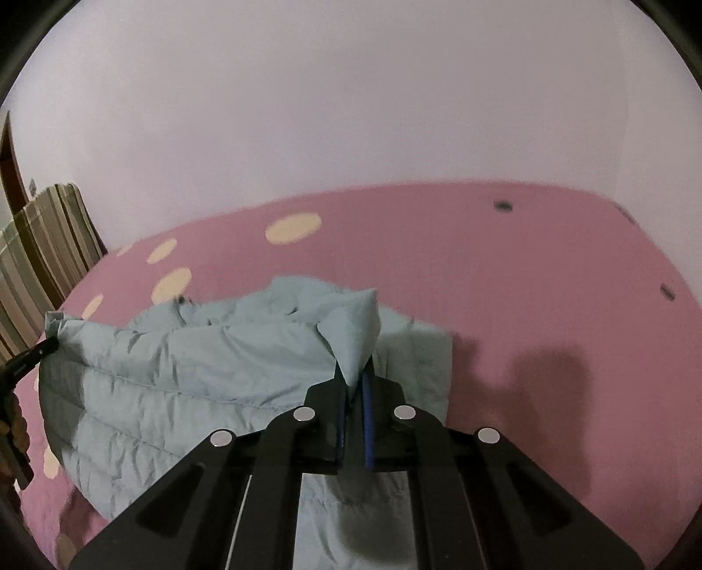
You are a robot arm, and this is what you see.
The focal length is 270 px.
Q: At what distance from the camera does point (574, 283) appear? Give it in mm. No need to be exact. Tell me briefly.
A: The depth is 259 mm.
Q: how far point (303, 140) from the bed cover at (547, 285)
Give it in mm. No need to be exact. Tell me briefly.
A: Best guess: 533 mm.
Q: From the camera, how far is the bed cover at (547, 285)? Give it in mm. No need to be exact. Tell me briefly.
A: Somewhere near 268 mm.
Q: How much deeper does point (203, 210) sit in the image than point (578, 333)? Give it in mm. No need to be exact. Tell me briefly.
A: Approximately 447 mm.
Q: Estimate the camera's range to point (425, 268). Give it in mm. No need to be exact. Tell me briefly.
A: I'd say 330 mm.
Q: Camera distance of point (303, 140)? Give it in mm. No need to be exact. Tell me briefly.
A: Depth: 508 mm.
